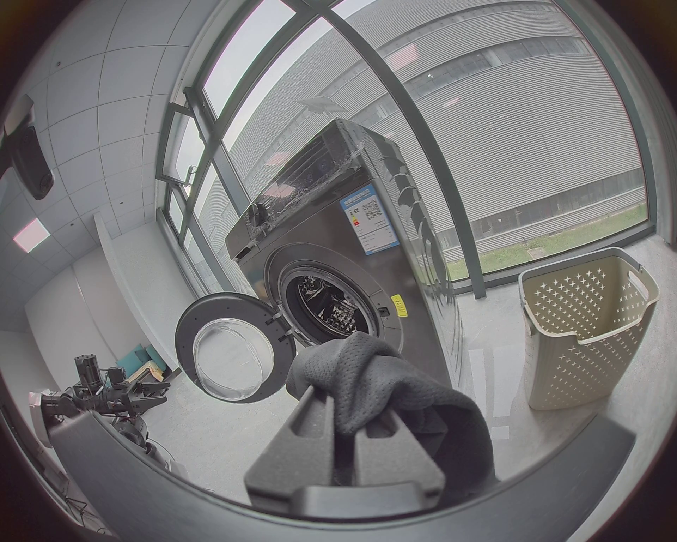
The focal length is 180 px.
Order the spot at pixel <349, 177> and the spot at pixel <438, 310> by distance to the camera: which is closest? Pretty sure it's the spot at pixel <349, 177>.
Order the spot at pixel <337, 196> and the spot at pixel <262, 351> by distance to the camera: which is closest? Pretty sure it's the spot at pixel <337, 196>.
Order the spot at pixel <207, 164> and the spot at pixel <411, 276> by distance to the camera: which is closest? Pretty sure it's the spot at pixel <411, 276>.
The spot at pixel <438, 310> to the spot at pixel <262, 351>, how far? That's roughly 21.9in.
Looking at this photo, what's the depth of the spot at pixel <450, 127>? Approximately 26.3in.
